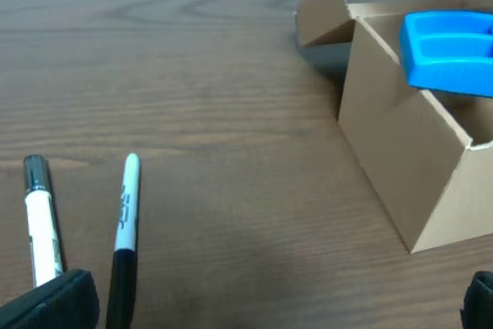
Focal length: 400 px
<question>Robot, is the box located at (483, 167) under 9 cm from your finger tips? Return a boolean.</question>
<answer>False</answer>
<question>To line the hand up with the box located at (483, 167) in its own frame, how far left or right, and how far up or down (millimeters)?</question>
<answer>Right by 112 mm; down by 29 mm.</answer>
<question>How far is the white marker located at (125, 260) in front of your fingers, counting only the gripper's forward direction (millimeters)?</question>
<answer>114 mm.</answer>
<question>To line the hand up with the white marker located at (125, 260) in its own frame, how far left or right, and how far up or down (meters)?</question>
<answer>Left by 0.090 m; down by 0.091 m.</answer>
